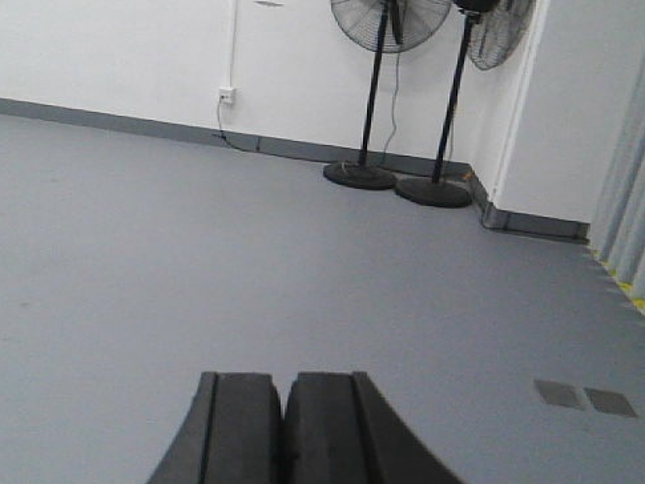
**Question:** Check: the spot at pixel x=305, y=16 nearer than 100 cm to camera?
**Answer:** No

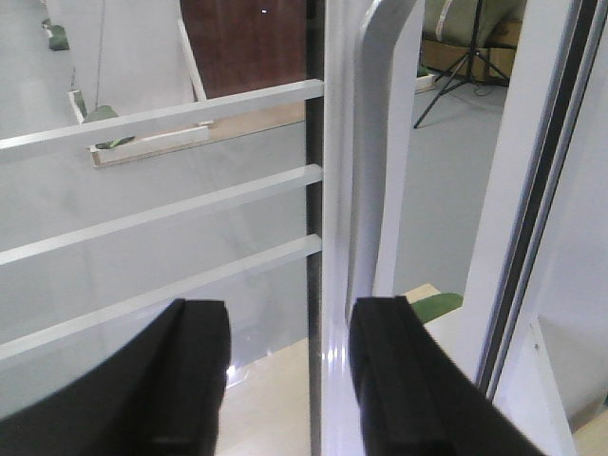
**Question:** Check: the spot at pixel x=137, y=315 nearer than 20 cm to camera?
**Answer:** No

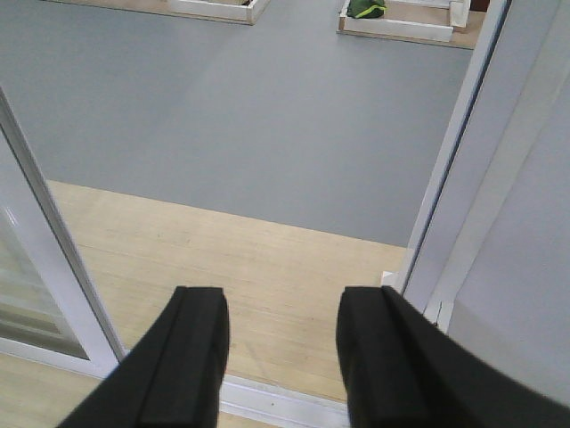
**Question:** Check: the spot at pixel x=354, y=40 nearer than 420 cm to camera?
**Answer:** Yes

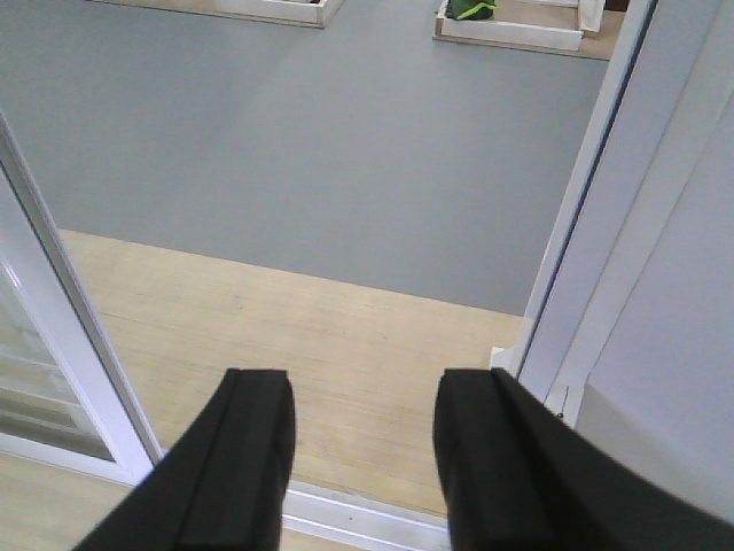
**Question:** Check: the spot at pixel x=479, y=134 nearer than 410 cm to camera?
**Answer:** Yes

